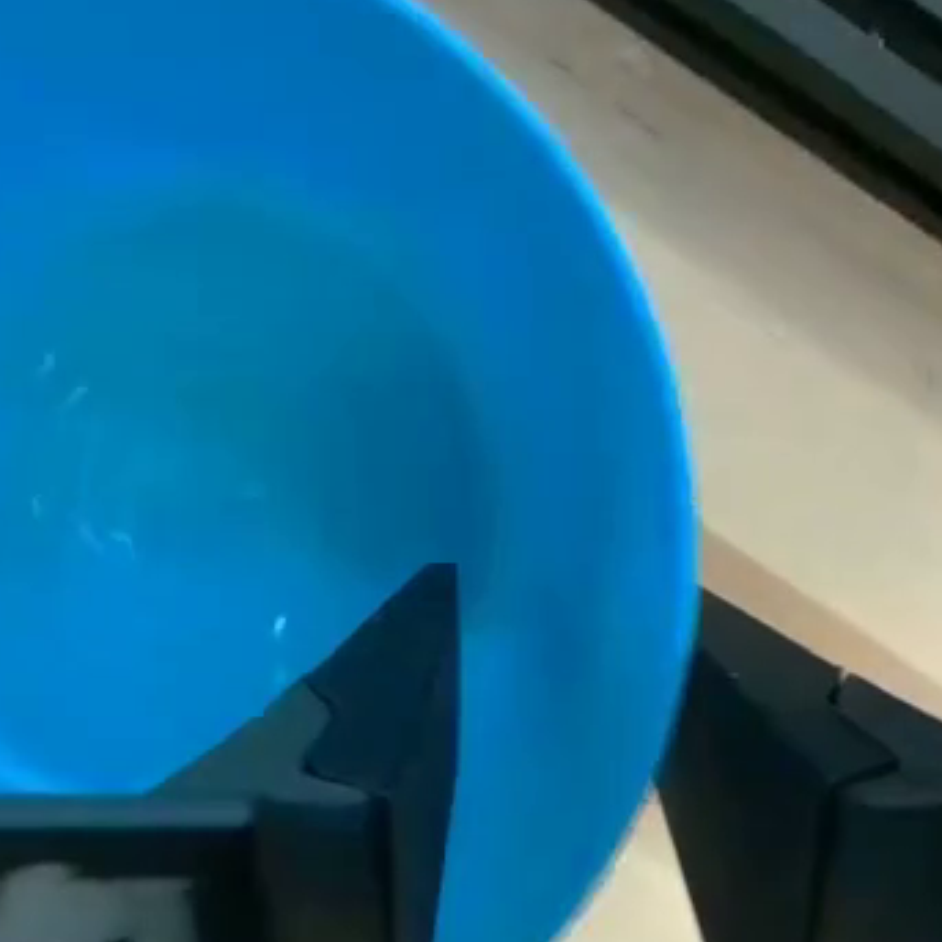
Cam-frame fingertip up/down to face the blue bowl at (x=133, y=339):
Up
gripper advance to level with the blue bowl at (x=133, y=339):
0.9 in
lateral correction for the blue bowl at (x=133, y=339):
Left: 2.2 in
